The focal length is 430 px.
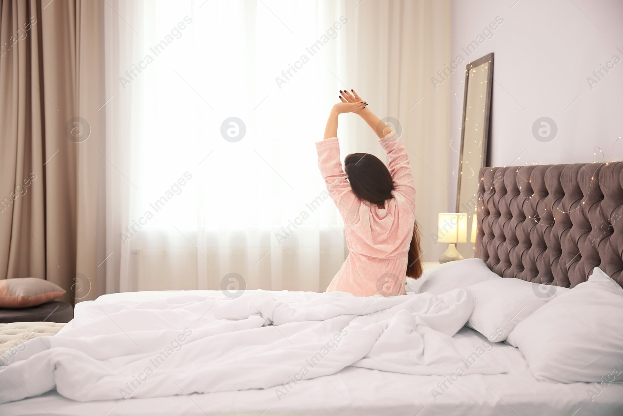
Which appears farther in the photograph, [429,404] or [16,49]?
[16,49]

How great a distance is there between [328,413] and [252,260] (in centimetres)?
236

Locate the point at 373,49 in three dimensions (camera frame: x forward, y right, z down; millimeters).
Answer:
(3572, 516, -1313)

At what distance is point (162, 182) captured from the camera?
3.46 m

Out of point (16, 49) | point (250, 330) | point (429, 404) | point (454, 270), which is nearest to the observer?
point (429, 404)

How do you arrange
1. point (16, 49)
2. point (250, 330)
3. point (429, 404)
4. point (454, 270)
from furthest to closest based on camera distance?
point (16, 49) > point (454, 270) > point (250, 330) > point (429, 404)

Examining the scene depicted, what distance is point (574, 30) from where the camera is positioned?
2.04 meters

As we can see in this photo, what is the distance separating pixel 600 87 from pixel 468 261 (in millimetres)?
1052

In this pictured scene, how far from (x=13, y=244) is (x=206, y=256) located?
1.42 meters

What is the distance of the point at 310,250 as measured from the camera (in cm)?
355

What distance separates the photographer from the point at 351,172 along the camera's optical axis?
6.68 ft

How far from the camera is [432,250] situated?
374cm

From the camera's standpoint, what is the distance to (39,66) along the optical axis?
3328 mm

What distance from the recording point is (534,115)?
93.8 inches

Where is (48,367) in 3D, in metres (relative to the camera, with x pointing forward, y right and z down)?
(1.22, -0.75, 0.45)

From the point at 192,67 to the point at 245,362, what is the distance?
2732 mm

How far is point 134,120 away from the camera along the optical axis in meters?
3.42

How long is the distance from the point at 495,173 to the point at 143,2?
292cm

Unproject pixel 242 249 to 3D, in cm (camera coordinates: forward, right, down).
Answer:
(355, -57, 34)

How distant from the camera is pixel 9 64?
3.28 meters

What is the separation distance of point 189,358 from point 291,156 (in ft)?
7.70

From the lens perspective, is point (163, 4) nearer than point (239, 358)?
No

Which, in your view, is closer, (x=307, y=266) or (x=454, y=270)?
(x=454, y=270)
